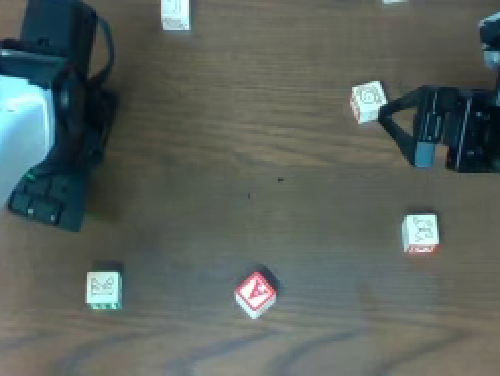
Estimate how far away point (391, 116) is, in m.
0.800
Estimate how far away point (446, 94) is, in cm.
74.0
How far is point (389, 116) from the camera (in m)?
0.801
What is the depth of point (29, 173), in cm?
83.8
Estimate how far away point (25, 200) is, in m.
0.855
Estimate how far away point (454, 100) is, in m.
0.747
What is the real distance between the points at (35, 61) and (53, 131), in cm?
5.2
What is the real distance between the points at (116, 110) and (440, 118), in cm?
30.8
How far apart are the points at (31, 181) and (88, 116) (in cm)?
7.8
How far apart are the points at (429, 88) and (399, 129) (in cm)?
5.8
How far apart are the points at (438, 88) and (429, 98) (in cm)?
1.1
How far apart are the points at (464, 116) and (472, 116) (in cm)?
0.6
